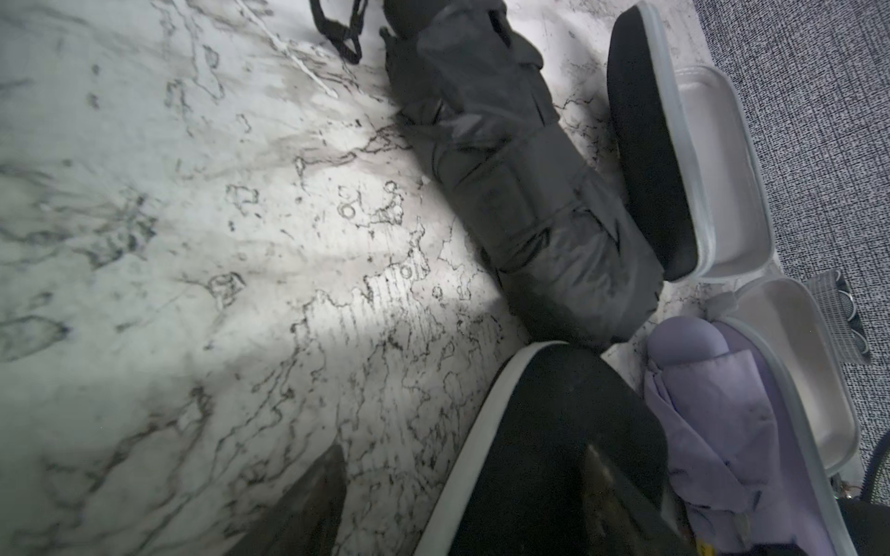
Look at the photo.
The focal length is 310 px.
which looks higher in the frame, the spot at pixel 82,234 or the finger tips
the spot at pixel 82,234
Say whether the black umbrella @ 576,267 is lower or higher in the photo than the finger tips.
higher
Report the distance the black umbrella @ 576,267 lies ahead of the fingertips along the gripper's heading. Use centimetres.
4.3 cm
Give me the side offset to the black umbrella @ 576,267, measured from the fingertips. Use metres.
0.045 m right
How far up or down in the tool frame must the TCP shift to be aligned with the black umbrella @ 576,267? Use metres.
0.041 m up
